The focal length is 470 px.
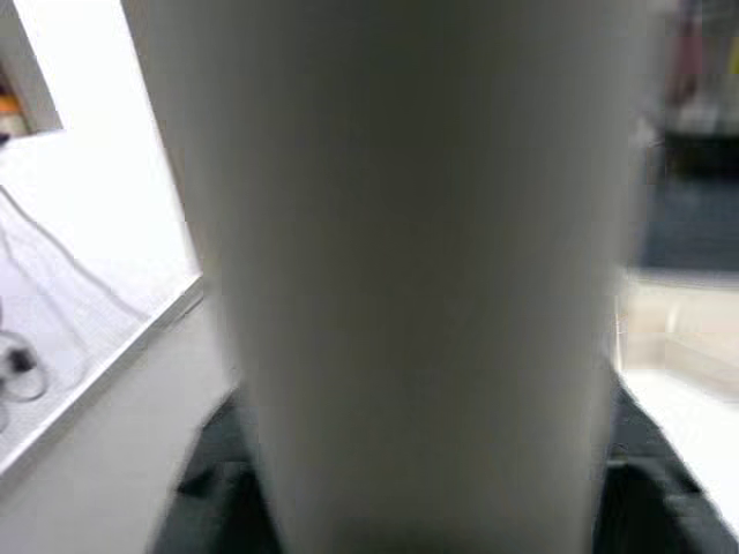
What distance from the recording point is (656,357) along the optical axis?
296 mm

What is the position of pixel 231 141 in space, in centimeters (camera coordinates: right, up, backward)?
(-1.5, 1.3, -5.0)

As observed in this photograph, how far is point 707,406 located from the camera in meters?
0.26

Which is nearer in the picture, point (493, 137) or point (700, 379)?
point (493, 137)

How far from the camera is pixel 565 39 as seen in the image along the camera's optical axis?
45mm

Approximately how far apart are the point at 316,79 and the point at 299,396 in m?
0.04

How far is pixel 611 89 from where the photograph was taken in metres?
0.05

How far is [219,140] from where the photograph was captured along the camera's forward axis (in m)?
0.05

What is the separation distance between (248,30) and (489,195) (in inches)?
1.14

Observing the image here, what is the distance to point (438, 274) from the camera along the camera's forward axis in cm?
5.0

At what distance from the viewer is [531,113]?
0.153 ft

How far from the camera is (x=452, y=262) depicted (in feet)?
0.16

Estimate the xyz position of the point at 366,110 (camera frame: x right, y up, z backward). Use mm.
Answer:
(0, 15, -46)

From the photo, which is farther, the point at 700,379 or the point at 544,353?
the point at 700,379

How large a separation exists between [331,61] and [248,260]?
23mm

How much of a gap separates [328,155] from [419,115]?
0.033 ft

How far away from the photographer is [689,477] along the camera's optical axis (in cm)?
6.3

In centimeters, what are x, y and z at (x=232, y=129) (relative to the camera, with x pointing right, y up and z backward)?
(-1.4, 1.4, -4.9)

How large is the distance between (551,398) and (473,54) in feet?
0.13
